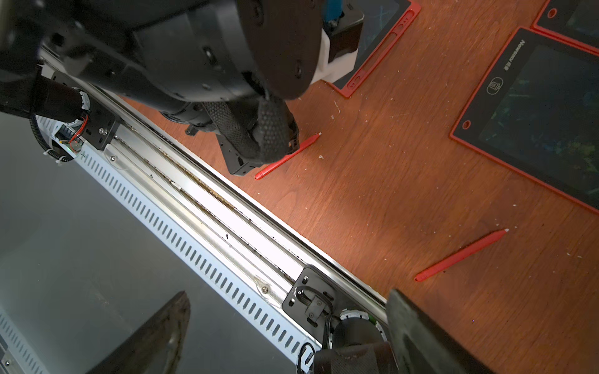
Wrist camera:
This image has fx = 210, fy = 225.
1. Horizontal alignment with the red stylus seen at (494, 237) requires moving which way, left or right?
Right, as far as I can tell.
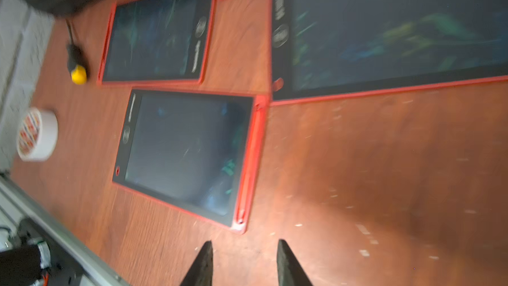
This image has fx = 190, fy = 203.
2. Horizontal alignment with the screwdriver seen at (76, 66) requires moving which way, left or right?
Left, as far as I can tell.
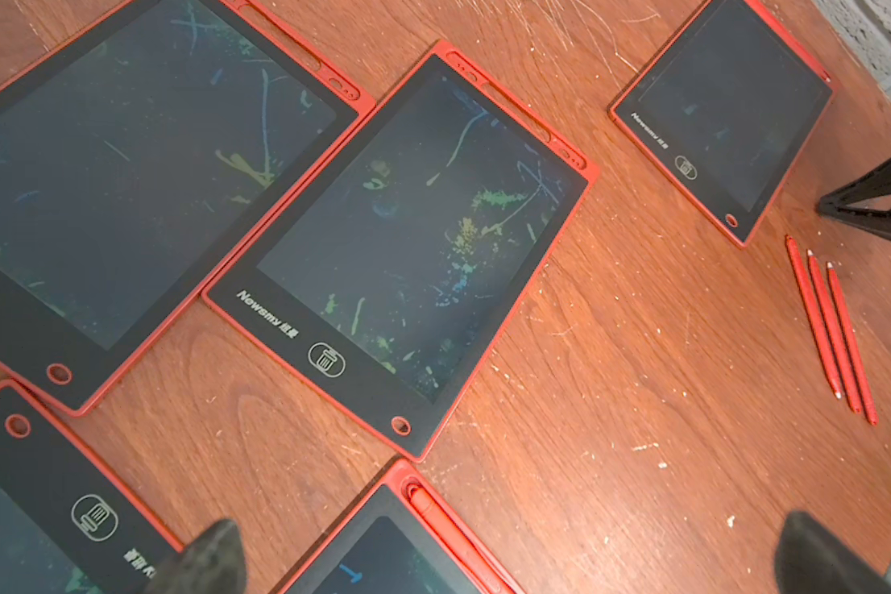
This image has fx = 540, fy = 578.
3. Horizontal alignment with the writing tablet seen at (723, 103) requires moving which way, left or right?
Right, as far as I can tell.
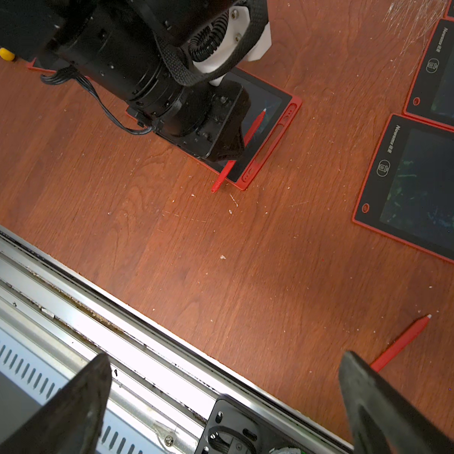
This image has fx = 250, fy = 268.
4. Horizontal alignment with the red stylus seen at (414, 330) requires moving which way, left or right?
Right, as far as I can tell.
